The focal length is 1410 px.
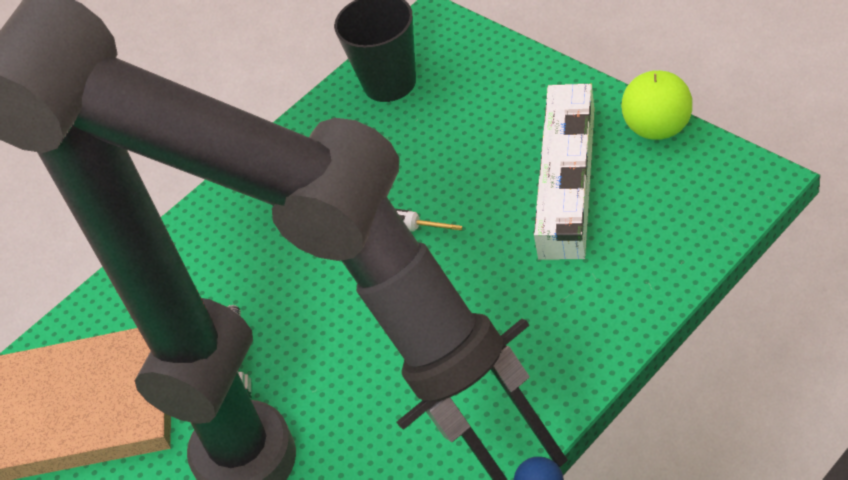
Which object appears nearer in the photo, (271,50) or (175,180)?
(175,180)

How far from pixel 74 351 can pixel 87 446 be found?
0.114 m

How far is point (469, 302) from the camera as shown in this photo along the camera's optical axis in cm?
133.8

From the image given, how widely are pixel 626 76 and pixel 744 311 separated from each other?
0.574m

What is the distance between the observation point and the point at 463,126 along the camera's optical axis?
1.491 meters

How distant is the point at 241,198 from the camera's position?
4.852 feet

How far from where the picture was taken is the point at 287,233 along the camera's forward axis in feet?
3.335

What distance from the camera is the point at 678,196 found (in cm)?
137.8

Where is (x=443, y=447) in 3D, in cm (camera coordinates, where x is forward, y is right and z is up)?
(123.9, 1.7, -18.3)

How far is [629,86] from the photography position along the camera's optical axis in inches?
55.47

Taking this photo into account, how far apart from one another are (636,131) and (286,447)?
18.81 inches

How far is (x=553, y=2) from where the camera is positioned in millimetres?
2741

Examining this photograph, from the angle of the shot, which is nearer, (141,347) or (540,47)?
(141,347)

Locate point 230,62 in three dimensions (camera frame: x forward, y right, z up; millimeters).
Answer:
(2792, -384, 352)

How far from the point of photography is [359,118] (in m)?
1.526

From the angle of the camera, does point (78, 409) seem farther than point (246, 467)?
Yes

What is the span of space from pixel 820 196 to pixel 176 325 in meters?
1.510

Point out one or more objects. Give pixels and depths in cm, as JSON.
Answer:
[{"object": "box", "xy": [565, 173], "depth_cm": 137.1}]
